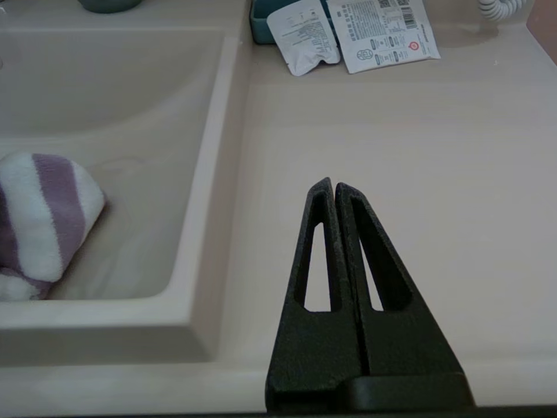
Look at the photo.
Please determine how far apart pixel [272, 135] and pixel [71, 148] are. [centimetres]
25.5 centimetres

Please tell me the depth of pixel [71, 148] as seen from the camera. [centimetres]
46.3 centimetres

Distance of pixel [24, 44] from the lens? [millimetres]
422 millimetres

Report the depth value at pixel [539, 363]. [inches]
9.0 inches

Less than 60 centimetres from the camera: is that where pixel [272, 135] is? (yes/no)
Yes

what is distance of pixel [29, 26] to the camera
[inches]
16.5 inches

